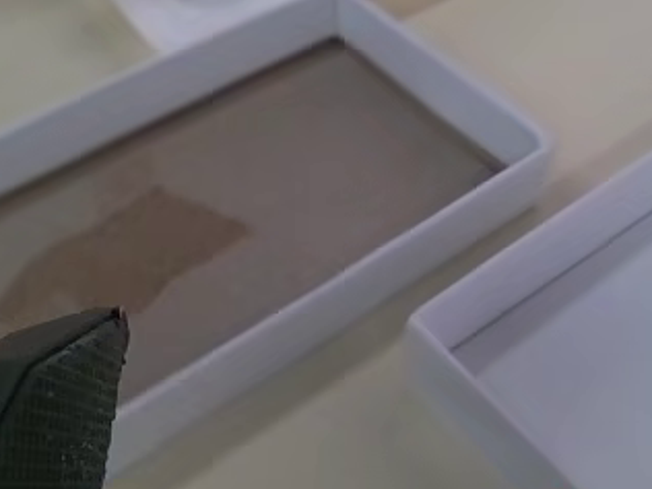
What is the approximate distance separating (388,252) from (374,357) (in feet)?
0.087

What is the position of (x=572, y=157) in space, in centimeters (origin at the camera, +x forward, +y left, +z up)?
(24.4, -7.4, 2.6)

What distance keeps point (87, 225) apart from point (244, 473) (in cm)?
9.2

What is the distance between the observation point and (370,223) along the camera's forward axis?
0.229 meters

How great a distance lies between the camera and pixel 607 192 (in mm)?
216

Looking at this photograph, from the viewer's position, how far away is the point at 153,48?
0.951 ft

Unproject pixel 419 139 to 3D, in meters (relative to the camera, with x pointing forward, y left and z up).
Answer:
(0.251, -0.029, 0.032)

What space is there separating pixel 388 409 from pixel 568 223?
6.9 cm

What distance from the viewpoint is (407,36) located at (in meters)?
0.262

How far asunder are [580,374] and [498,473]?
0.109ft

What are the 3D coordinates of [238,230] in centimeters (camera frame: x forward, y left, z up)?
(22.9, 2.4, 0.4)

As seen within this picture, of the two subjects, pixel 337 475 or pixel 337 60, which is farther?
pixel 337 60

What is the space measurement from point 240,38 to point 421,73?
61 mm

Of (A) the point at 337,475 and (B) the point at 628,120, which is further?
(B) the point at 628,120

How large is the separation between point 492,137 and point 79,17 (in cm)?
16.1

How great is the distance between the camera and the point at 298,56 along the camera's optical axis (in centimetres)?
28.0

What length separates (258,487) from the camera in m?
0.179

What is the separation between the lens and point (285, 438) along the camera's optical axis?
187mm

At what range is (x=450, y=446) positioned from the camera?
18.3cm

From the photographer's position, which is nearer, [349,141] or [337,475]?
[337,475]

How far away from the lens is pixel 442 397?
0.615ft
